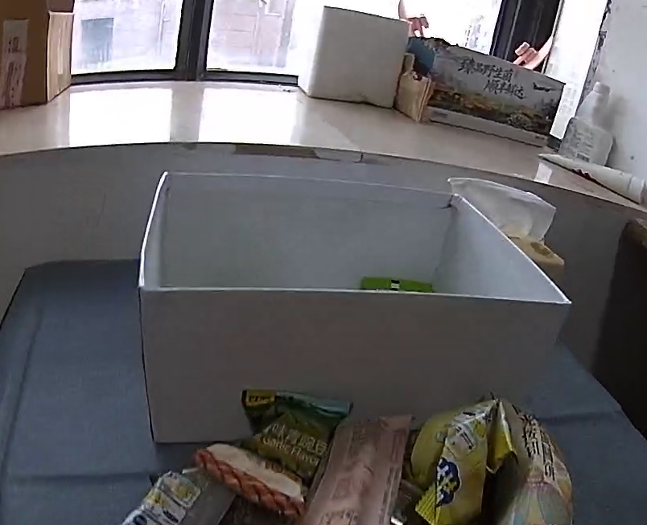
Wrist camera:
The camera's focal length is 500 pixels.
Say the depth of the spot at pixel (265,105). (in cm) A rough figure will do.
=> 75 centimetres
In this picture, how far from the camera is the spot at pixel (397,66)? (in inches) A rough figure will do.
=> 34 inches
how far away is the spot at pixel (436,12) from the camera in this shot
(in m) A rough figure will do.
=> 1.05 metres
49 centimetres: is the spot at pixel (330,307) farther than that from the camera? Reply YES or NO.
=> NO
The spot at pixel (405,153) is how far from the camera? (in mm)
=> 586 millimetres
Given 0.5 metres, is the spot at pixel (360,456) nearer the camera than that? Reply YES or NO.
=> YES
